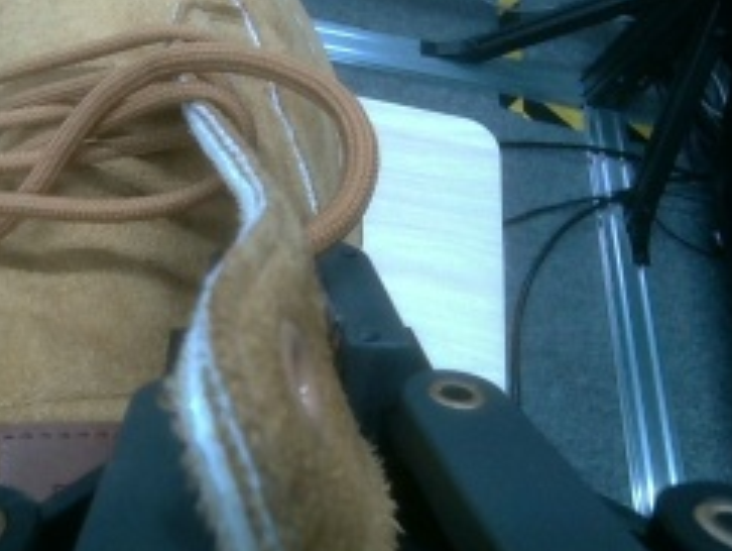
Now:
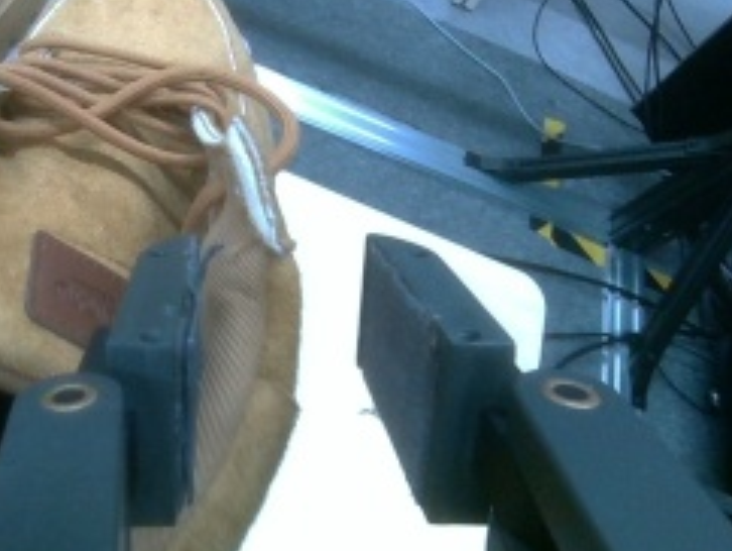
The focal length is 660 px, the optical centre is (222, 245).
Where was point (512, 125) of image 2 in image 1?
[464, 5]
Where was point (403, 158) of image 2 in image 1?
[359, 62]
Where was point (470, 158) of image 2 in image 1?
[425, 47]
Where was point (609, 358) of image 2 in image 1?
[604, 221]
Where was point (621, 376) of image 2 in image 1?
[619, 236]
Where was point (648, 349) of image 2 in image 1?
[642, 203]
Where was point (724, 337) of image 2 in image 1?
[717, 175]
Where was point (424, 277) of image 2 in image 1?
on the gripper
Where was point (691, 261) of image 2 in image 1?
[669, 105]
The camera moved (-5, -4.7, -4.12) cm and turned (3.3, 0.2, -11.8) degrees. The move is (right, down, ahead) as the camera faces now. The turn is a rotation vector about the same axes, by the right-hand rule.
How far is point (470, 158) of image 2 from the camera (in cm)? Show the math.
Match in image 1: (425, 47)
Lens distortion: small
Without the rotation = (425, 47) rotated by (-3.3, -0.2, 11.8) degrees = (452, 132)
Disparity in y = 132 - 158 = -26 px
Pixels from centre = 132 - 245 = -113 px
Depth = (focal length * move down - pixels from centre * move ahead) / disparity = (660 * (-4.7) - (-113) * (-4.12)) / (-26) = (-3102 - 465.56) / (-26) = -3567.56 / (-26) = 137.2 cm
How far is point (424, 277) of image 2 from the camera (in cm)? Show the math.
Match in image 1: it moves with the camera, so can't triangulate
Depth by eye: about 8.9 cm
